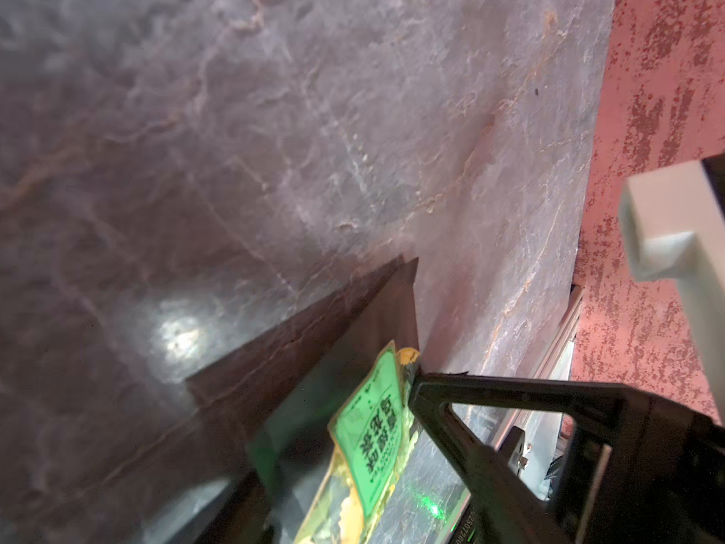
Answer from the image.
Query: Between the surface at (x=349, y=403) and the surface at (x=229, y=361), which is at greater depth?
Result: surface at (x=349, y=403)
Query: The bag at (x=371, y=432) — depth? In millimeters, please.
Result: 111
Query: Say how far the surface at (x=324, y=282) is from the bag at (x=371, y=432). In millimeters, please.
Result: 51
